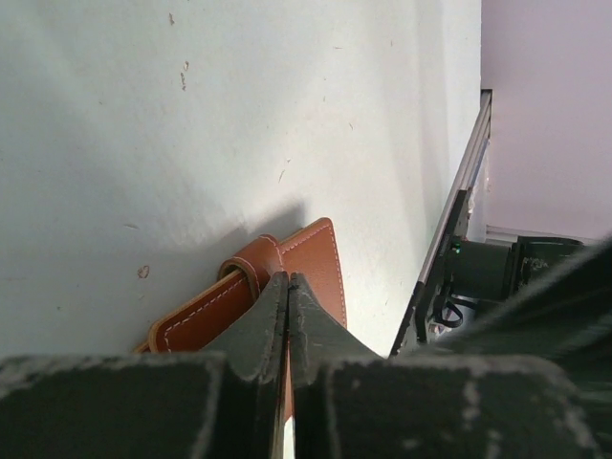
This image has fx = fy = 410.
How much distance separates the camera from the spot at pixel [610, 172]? around 0.634 m
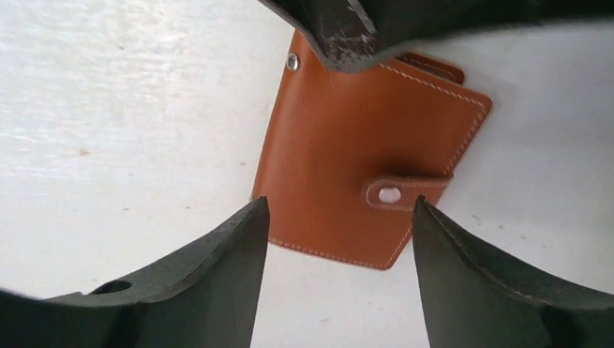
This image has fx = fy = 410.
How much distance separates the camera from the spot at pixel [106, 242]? around 0.237 m
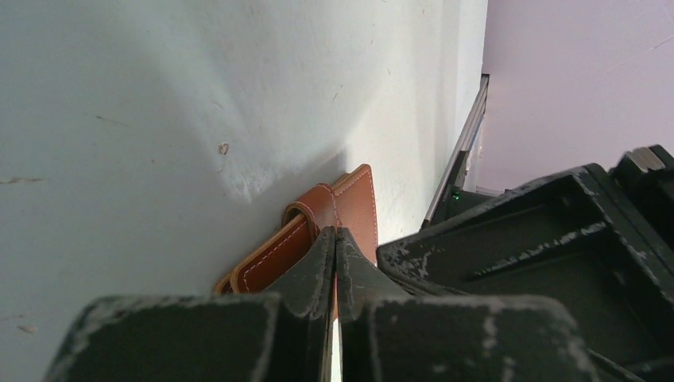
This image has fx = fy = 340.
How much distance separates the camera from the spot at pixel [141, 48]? around 0.083 m
